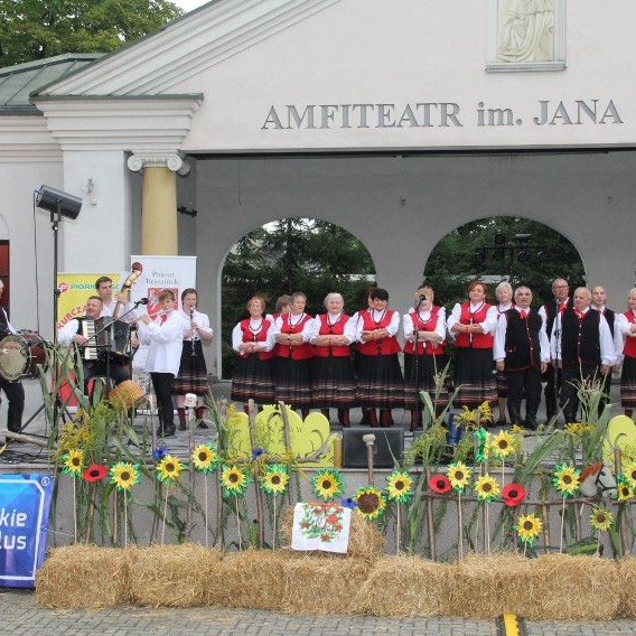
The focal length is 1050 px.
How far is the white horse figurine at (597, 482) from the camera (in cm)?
660.5
